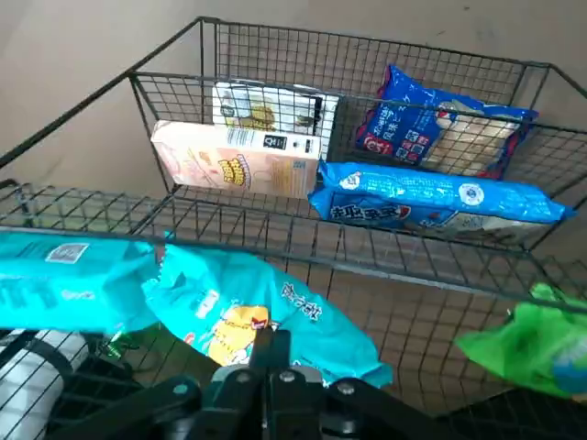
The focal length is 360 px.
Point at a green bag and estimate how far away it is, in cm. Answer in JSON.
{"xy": [537, 352], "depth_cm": 16.0}
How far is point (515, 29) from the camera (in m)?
0.42
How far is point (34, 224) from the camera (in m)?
0.20
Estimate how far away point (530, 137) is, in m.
0.47
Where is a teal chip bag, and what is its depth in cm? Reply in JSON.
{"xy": [61, 283], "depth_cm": 17.0}
